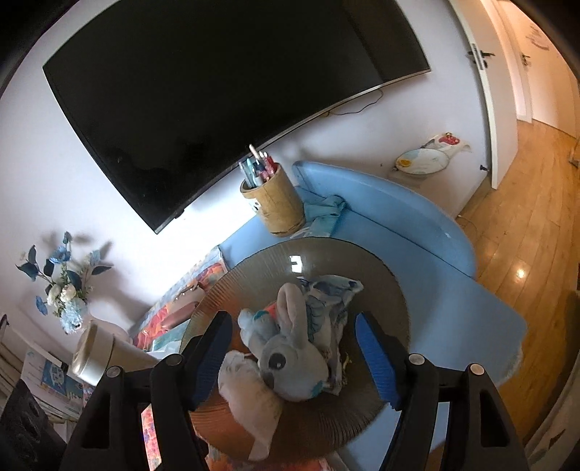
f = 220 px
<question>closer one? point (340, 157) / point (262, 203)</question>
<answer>point (262, 203)</answer>
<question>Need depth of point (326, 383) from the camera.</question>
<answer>19 centimetres</answer>
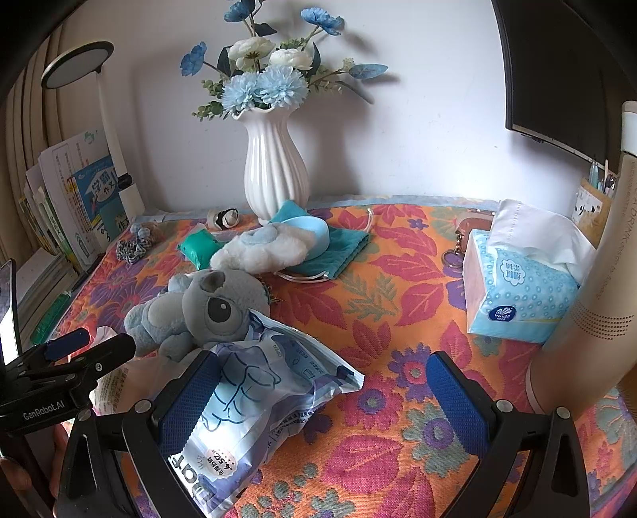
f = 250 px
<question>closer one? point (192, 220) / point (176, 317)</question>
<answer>point (176, 317)</answer>
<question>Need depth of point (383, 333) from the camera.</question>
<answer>18 centimetres</answer>
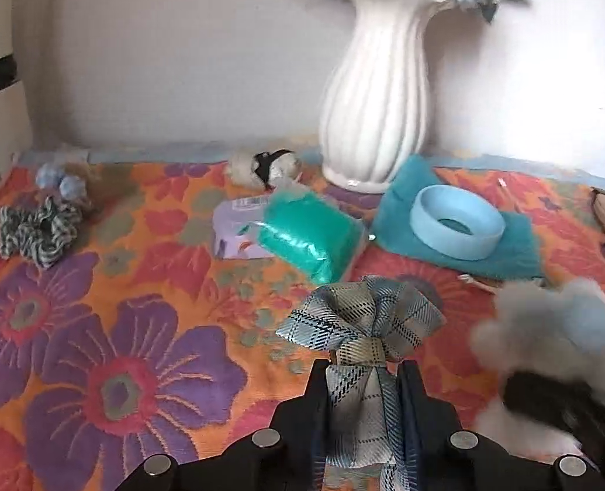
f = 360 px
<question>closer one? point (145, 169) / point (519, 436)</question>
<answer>point (519, 436)</answer>
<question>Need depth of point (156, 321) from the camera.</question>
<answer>17 centimetres</answer>
